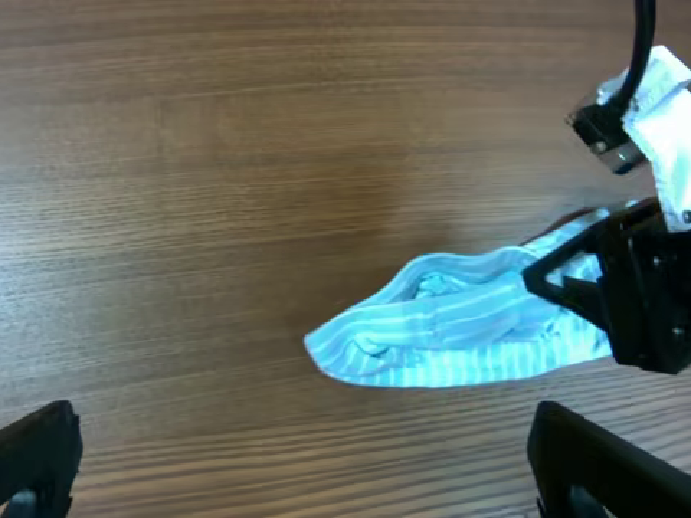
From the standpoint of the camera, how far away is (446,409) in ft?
1.068

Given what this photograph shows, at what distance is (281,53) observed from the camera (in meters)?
0.330

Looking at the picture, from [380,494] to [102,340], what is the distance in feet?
0.670

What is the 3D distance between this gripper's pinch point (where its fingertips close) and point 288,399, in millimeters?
216

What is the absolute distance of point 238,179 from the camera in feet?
1.020

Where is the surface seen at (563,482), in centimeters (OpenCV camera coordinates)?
(3.9, 4.0, 8.7)

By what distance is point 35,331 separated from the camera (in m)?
0.269

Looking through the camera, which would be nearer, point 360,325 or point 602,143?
point 602,143

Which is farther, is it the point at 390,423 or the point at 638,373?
the point at 638,373

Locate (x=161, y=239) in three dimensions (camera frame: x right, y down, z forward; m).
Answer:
(-0.119, -0.013, 0.294)

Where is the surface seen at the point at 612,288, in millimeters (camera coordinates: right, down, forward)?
(120, 13, 220)

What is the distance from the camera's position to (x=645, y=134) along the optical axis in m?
0.205

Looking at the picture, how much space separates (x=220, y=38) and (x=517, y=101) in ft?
0.745

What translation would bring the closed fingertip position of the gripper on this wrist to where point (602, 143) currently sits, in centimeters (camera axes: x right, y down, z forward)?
(12.5, -8.7, 12.6)

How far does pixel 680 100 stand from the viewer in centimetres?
20.8

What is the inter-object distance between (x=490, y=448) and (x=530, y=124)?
242mm

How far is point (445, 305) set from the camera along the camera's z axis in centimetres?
31.2

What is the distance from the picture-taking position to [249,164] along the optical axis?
314 millimetres

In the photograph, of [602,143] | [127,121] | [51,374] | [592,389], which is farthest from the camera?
[592,389]

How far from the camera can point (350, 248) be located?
323 millimetres

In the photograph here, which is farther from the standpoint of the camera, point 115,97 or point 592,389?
point 592,389

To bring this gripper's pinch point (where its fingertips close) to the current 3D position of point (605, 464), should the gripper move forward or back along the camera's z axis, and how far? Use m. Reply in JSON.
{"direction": "back", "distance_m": 0.019}

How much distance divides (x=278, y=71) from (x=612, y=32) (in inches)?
11.11

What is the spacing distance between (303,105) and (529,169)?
0.177 meters

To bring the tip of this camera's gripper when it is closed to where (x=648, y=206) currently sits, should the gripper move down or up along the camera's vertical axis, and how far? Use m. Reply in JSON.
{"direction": "up", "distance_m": 0.059}

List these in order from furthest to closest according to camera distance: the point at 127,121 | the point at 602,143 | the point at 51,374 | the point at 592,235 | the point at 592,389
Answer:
the point at 592,389 > the point at 127,121 > the point at 51,374 > the point at 592,235 > the point at 602,143

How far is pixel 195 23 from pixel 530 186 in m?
0.271
